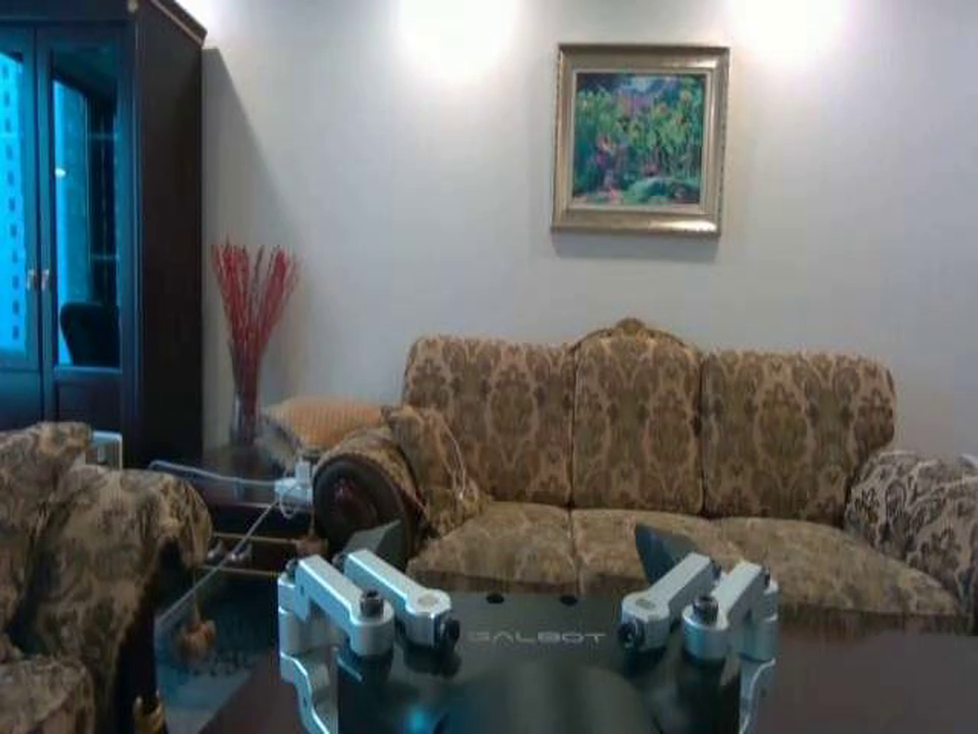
The gilt-framed painting is roughly 2.6ft across.
